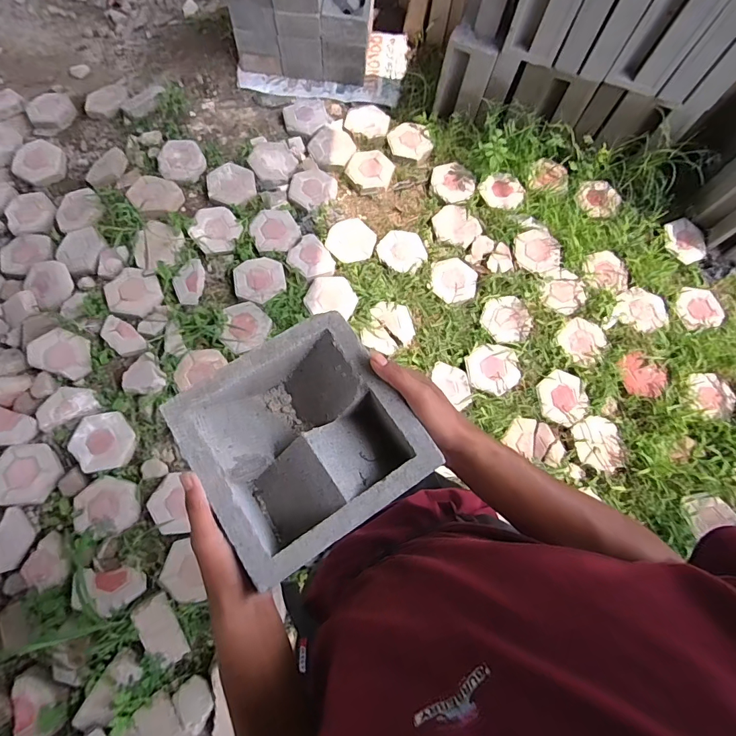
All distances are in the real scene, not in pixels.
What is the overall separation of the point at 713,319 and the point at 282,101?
2154mm

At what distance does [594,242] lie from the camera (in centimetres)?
175.5

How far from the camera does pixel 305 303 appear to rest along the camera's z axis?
167.7 cm

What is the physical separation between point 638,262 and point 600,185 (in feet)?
1.270

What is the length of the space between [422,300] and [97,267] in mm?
1311

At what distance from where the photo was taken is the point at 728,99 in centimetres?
147.9

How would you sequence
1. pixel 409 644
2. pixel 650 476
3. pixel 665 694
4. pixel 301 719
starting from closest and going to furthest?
pixel 665 694
pixel 409 644
pixel 301 719
pixel 650 476

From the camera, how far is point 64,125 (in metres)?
1.961

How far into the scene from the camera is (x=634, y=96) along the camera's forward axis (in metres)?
1.557

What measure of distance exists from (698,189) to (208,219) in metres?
1.984

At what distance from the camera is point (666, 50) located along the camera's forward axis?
4.622 feet

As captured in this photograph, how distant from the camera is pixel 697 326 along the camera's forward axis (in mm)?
1704

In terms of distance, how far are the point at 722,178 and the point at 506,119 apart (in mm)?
901

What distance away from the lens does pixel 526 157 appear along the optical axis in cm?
181.4

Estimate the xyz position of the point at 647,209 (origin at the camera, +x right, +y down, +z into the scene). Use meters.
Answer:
(1.192, -0.677, 1.763)

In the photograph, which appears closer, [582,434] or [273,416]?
[273,416]

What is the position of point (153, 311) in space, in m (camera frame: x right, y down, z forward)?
(-0.841, -0.220, 1.620)

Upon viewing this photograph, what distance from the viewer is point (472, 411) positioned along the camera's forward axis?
1545 millimetres

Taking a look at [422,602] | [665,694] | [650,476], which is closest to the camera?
[665,694]

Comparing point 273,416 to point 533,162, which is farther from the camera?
point 533,162

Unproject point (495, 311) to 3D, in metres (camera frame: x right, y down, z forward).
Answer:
(0.514, -0.229, 1.672)

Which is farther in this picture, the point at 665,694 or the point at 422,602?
the point at 422,602

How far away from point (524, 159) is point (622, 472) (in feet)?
4.453
